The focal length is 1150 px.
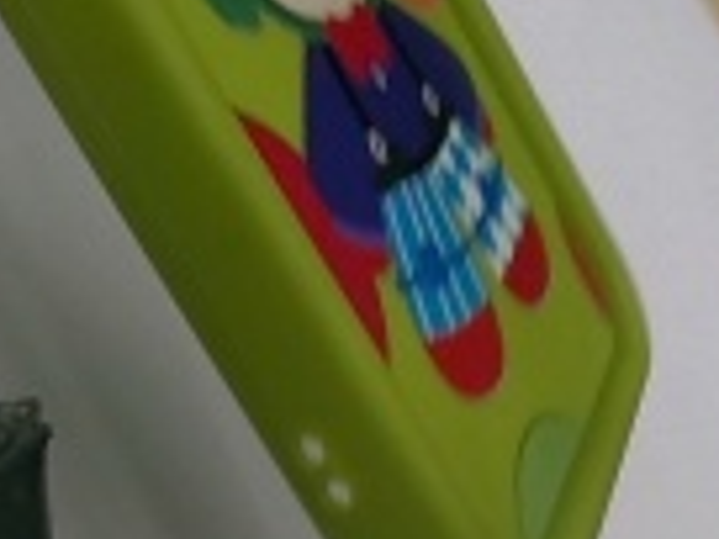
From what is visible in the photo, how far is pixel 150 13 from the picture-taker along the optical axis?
0.09 meters

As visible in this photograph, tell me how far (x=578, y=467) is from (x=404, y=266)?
0.03 metres

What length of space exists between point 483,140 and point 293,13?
0.112 ft

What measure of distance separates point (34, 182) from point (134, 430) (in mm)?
47

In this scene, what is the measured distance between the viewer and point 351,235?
0.10 metres

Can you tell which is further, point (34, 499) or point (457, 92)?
point (457, 92)

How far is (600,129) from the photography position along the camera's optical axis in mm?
327

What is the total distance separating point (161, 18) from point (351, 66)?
30 millimetres

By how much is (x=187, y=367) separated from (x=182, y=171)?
105 mm

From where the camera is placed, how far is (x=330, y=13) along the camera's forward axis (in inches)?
4.72

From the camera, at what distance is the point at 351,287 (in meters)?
0.10

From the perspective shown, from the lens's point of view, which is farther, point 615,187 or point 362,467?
point 615,187

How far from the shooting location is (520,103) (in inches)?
5.92

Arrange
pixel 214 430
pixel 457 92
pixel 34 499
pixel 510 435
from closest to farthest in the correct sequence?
pixel 34 499 → pixel 510 435 → pixel 457 92 → pixel 214 430

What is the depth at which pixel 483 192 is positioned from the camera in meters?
0.13

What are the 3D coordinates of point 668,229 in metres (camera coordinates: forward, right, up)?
(0.320, 0.086, 0.011)

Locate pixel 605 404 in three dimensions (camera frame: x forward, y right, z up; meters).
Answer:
(0.132, 0.029, -0.016)

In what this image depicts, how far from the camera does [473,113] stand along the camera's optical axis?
0.14 meters

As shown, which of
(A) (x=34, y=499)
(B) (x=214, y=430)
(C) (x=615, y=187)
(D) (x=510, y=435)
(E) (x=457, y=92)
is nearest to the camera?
(A) (x=34, y=499)

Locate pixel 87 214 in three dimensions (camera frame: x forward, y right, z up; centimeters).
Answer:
(20.0, -4.6, 0.9)

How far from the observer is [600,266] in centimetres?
15.0

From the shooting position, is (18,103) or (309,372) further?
(18,103)

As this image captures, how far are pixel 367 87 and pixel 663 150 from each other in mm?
242
